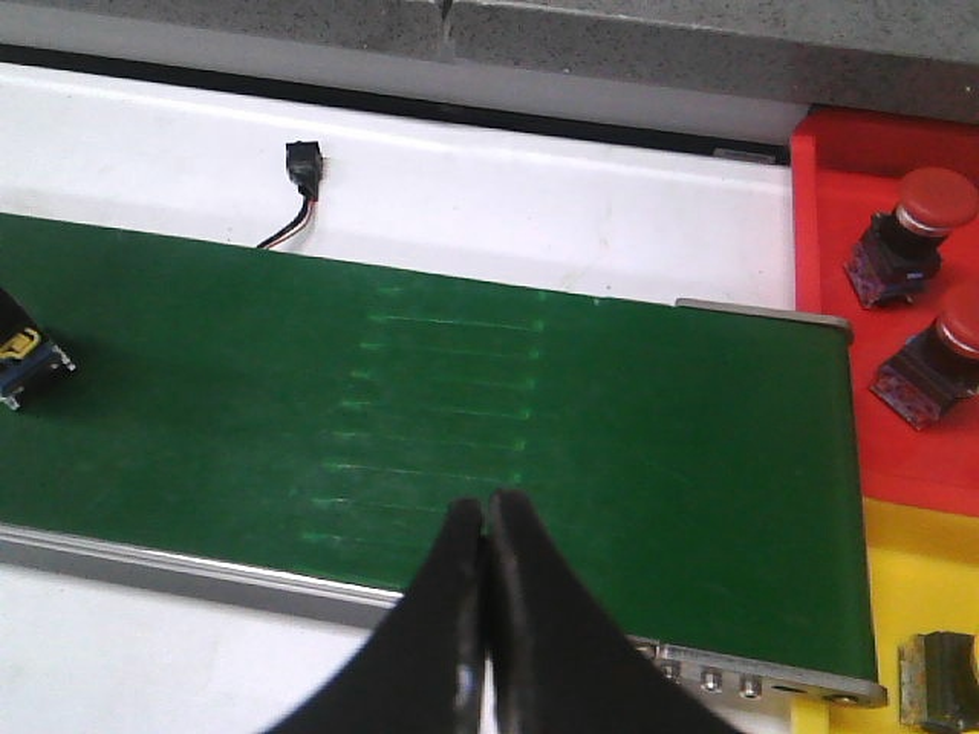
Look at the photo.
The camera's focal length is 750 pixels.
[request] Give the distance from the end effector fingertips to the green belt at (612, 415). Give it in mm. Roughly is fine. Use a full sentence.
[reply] The green belt at (612, 415) lies roughly 205 mm from the fingertips.
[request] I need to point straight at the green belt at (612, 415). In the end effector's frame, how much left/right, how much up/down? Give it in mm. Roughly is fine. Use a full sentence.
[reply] The in-plane displacement from the gripper axis to the green belt at (612, 415) amounts to 49 mm right and 65 mm down.
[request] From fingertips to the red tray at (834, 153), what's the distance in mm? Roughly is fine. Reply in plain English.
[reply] Straight-line range from the fingertips to the red tray at (834, 153): 431 mm.
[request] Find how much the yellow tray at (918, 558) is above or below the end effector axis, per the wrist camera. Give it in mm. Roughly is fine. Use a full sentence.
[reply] Aligning the fingers with the yellow tray at (918, 558), as seen in the wrist camera, takes a vertical move of 139 mm down.
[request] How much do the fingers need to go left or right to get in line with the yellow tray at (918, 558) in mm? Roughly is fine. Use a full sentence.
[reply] Centering the tool tip on the yellow tray at (918, 558) calls for a sideways translation of 192 mm right.
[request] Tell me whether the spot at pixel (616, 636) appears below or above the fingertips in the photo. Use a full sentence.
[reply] In the photo, the spot at pixel (616, 636) is below the fingertips.
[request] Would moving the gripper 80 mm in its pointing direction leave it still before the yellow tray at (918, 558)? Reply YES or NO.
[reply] YES
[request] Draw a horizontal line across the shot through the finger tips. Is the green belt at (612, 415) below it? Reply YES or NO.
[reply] NO.
